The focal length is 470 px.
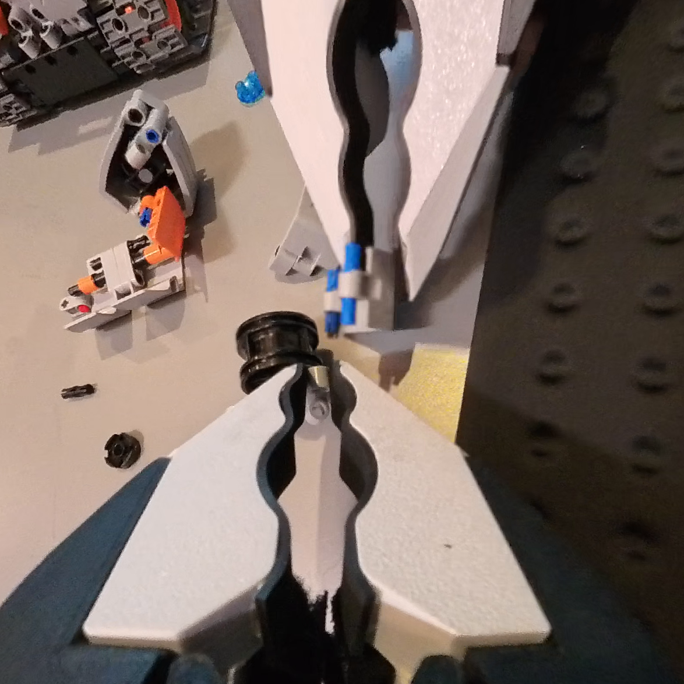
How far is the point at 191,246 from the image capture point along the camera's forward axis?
0.764 feet

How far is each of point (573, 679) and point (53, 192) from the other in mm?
334

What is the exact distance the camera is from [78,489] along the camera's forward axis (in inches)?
7.89

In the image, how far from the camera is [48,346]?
0.242 meters

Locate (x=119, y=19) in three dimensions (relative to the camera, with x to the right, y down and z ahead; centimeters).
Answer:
(-11.0, -15.2, 25.5)

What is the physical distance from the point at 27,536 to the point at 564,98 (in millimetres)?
277

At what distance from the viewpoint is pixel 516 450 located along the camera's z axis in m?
0.131

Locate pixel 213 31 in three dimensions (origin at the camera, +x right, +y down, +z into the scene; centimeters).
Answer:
(-7.3, -16.6, 28.9)

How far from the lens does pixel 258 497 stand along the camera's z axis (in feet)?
0.263

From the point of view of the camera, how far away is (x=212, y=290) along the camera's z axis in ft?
0.716

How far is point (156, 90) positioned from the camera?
0.946 ft

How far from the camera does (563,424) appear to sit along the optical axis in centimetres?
13.0

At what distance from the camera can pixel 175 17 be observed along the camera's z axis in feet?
0.913

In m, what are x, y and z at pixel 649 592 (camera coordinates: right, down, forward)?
(0.073, 0.061, 0.107)
